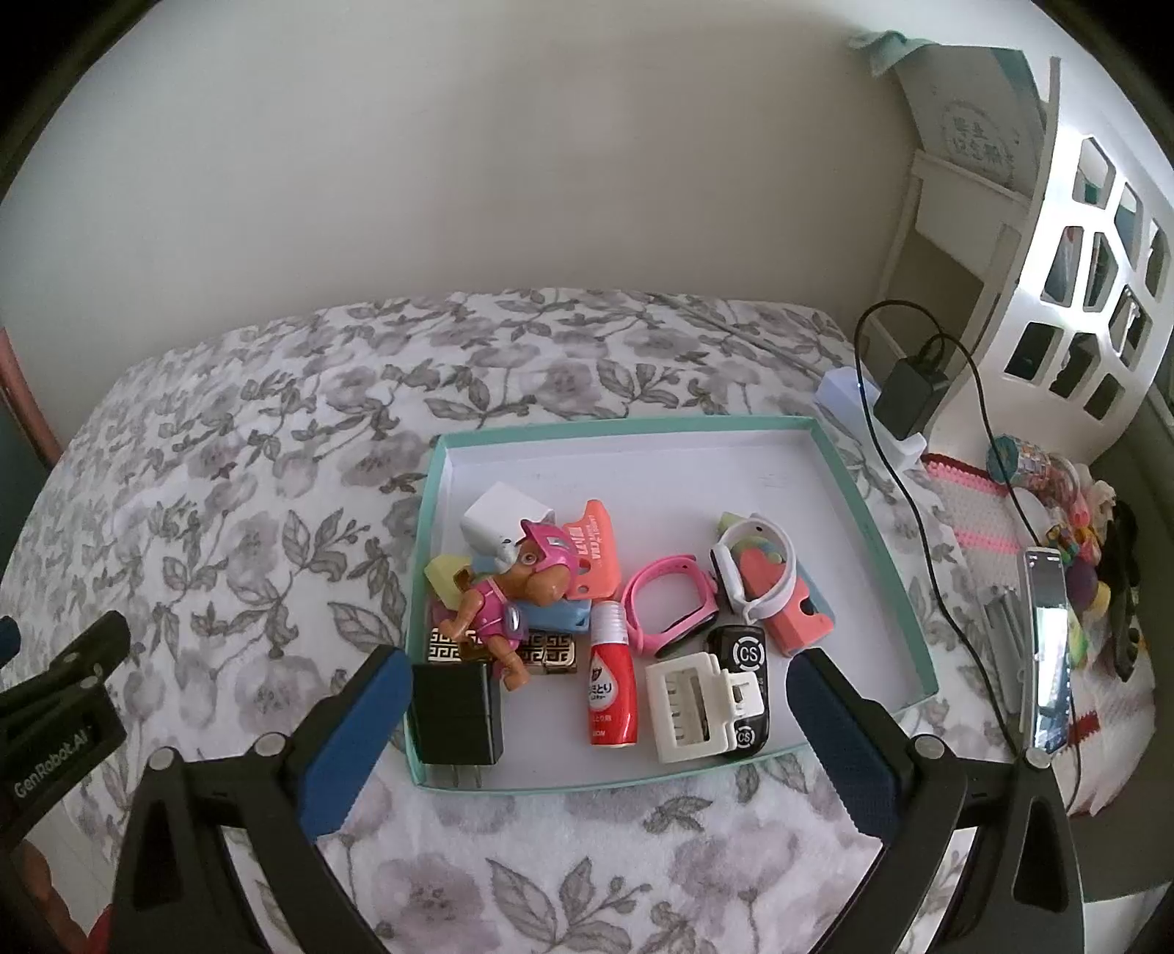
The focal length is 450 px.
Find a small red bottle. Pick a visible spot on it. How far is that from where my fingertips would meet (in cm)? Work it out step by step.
Where the fingertips would meet: pixel (598, 640), depth ≈ 12.9 cm
Small red bottle: pixel (611, 687), depth ≈ 20.7 cm
Forward = object depth - fingertip depth = 20.7 - 12.9 = 7.8 cm
Right of the fingertips ≈ 0.7 cm
Down from the fingertips ≈ 4.6 cm
Distance = sqrt(forward^2 + right^2 + down^2) = sqrt(7.8^2 + 0.7^2 + 4.6^2) = 9.1 cm
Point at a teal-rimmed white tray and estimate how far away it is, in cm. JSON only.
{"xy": [838, 474], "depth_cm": 30.5}
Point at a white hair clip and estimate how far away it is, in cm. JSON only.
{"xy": [698, 709], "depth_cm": 19.7}
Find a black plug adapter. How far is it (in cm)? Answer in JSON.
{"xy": [456, 716], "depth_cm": 18.9}
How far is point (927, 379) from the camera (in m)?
0.275
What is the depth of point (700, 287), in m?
0.540
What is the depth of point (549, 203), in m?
0.455
